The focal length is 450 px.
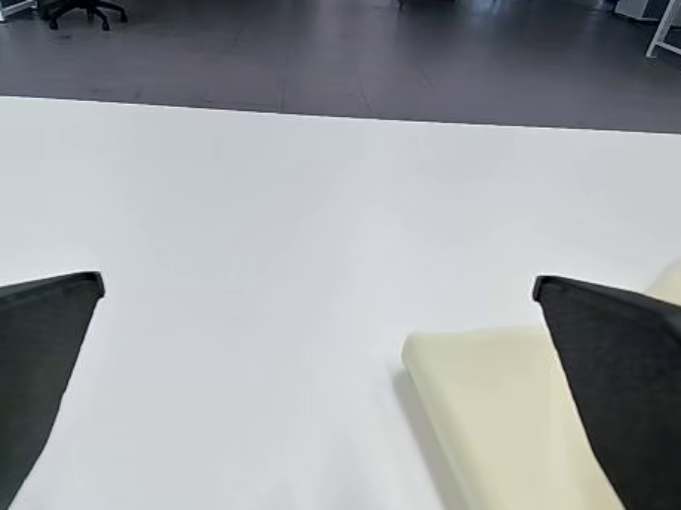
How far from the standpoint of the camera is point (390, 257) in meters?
0.248

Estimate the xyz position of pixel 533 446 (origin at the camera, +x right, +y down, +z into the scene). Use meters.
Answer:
(0.068, 0.067, 0.161)

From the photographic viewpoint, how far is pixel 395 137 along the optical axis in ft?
1.233

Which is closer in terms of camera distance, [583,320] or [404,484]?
[583,320]

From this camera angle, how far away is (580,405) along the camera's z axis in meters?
0.085

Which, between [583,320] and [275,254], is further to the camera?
[275,254]

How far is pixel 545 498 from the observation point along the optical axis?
14.7 centimetres

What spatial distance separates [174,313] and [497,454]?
141 mm

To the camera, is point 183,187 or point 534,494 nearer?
point 534,494

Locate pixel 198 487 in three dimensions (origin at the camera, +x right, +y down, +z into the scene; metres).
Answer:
(-0.045, 0.073, 0.139)

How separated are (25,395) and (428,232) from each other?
0.228 meters

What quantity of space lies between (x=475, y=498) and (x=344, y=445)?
44 millimetres

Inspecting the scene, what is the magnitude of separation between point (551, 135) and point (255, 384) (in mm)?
361

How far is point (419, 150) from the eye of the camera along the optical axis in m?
0.360

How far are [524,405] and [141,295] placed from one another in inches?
6.64

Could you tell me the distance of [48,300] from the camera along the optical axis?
0.080 meters

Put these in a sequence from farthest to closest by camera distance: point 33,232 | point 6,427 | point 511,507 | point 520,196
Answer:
point 520,196 → point 33,232 → point 511,507 → point 6,427

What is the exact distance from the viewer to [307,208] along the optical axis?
10.91 inches

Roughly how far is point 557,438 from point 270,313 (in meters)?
0.122

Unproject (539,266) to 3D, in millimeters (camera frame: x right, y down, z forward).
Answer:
(110, 6, 255)

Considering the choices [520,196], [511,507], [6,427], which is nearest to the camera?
[6,427]

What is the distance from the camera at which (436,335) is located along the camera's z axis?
200 millimetres

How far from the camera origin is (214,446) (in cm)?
15.1
